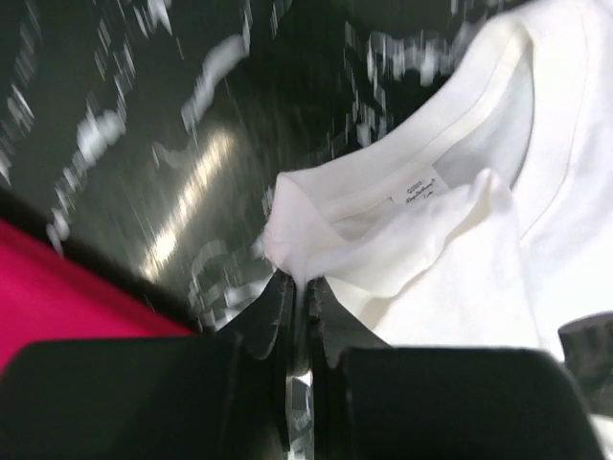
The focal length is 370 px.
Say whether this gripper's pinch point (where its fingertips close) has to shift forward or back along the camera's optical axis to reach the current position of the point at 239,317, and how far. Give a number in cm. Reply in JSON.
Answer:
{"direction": "back", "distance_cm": 5.4}

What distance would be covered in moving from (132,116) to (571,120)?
210 millimetres

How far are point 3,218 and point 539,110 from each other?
275mm

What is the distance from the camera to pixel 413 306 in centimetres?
16.4

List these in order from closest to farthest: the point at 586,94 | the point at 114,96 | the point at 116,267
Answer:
1. the point at 586,94
2. the point at 114,96
3. the point at 116,267

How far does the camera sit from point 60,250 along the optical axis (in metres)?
0.205

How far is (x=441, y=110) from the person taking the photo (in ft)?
0.533

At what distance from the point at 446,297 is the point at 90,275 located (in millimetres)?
185

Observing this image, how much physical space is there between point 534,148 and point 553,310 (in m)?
0.092

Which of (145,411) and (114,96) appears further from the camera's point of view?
(114,96)

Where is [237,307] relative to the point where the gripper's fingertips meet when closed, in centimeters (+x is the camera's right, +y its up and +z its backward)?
(-3.9, -2.3, -6.7)

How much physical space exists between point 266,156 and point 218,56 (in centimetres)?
5.4

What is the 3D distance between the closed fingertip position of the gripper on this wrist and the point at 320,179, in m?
0.042

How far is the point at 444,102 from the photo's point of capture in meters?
0.163

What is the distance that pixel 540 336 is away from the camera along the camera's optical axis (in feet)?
0.673

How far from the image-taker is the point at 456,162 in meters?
0.163

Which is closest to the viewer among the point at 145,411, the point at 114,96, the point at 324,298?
the point at 145,411

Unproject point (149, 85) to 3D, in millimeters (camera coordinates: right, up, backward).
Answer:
(-79, 74, -184)

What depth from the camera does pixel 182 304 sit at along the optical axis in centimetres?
21.4

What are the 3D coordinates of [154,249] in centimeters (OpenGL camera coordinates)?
(-8.5, -0.9, -20.6)

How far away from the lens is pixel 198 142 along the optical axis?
0.629 ft

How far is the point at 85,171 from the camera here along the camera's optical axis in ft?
0.637

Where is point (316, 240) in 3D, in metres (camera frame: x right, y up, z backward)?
(0.003, -0.002, -0.142)

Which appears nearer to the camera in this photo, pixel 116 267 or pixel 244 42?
pixel 244 42

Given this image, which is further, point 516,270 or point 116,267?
point 116,267

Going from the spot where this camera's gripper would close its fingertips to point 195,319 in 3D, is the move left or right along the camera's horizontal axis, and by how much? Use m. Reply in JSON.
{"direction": "left", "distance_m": 0.063}

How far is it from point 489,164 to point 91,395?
0.173m
